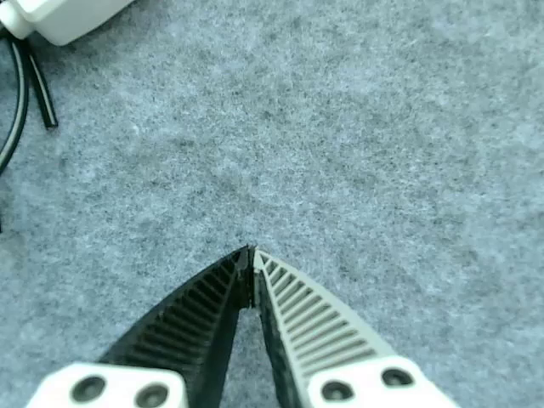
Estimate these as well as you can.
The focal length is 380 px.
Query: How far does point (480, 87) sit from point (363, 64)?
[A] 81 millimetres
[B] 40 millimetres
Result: [B]
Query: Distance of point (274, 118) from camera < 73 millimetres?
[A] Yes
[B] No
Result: [B]
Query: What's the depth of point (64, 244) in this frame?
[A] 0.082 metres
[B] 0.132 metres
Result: [B]
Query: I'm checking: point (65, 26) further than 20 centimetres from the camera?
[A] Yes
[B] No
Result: [B]
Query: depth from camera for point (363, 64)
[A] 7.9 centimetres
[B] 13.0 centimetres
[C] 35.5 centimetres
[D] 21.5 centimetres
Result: [B]
